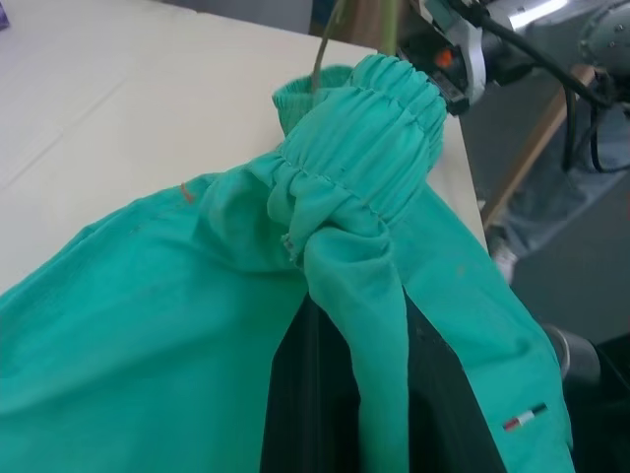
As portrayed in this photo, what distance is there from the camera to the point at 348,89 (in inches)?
3.33

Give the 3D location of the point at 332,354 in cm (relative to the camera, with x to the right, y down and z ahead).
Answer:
(0.3, 1.8, 6.2)

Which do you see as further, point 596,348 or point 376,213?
point 596,348

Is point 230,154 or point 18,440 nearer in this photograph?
point 18,440

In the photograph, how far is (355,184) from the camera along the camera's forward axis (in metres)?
0.07

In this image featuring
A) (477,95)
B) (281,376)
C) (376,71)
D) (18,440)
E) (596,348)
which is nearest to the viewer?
(281,376)

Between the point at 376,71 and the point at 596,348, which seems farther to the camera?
the point at 596,348

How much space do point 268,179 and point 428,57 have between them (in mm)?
244

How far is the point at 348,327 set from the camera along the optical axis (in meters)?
0.06

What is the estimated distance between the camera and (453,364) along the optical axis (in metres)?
0.06

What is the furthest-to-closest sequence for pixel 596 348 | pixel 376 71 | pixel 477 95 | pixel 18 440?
pixel 596 348, pixel 477 95, pixel 18 440, pixel 376 71

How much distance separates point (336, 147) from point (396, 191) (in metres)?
0.01

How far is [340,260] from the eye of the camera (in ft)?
0.22

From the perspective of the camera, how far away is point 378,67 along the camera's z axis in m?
0.09

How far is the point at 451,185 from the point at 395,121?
1.070 feet

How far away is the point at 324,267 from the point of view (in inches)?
2.55

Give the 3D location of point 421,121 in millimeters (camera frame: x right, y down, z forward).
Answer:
(23, -25, 85)

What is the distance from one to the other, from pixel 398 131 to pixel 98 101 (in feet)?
1.29

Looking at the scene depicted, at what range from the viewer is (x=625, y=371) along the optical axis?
14.66 inches

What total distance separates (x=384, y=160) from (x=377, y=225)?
0.01 meters

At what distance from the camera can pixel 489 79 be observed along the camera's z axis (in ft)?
0.92

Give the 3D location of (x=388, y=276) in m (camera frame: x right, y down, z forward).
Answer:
(0.013, 0.007, 0.068)

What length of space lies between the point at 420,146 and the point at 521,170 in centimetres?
95.9
